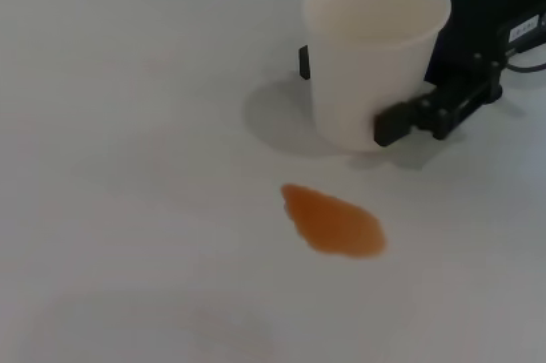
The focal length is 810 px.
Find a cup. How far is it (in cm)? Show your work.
Position in the image: (373, 67)
Edges: (307, 31), (424, 76)
Size in pixels = √((424 − 307)² + (76 − 31)²) = 125 px
Actual size ≈ 6.2 cm
Depth = focal length × actual size / size in pixels = 810 × 6.2 / 125 = 40.2 cm
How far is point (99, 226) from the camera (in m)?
0.379
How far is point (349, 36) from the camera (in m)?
0.419
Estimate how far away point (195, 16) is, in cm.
54.1
